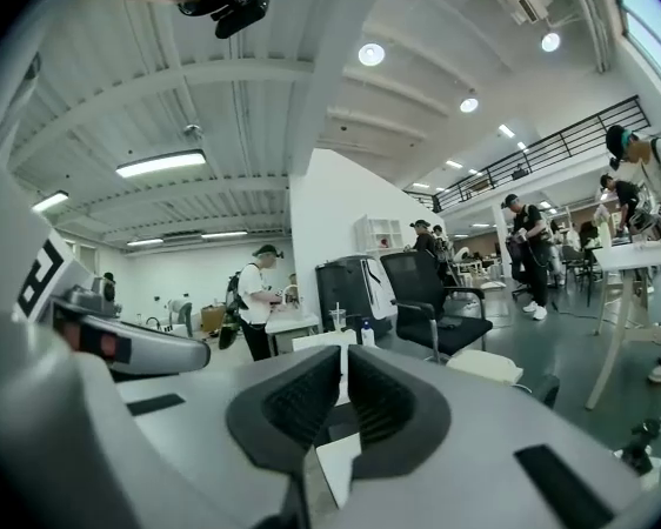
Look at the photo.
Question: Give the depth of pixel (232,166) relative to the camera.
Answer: 2254 mm

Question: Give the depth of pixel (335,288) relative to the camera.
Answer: 2018 mm

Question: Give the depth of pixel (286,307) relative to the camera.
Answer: 2496 mm

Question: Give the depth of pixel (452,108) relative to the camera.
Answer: 3931 mm

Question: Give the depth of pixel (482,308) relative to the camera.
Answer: 923 mm

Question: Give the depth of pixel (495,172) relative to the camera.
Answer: 3846 mm

